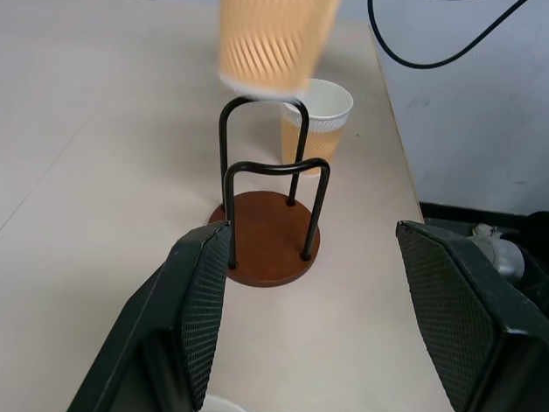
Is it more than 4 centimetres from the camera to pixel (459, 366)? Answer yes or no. Yes
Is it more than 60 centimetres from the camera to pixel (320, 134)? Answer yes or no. No
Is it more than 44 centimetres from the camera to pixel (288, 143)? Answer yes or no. No
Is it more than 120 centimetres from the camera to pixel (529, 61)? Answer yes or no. No
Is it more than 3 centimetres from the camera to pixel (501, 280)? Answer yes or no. Yes
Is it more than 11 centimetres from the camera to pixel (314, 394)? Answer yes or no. Yes
